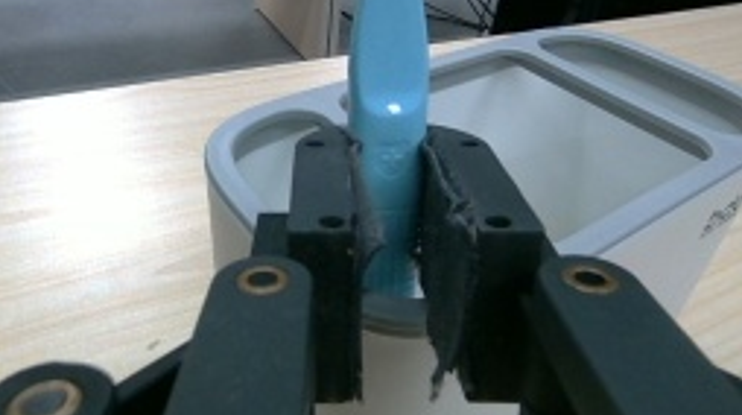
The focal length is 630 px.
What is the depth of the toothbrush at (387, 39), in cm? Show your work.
Actual size ≈ 1.1 cm
Endpoints: (352, 39), (425, 39)
Apparent size = 425 - 352 = 73 px
Depth = focal length * actual size / apparent size = 630 * 1.1 / 73 = 9.5 cm
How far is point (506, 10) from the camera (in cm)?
149.0
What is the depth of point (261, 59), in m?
1.84
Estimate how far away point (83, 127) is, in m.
0.34
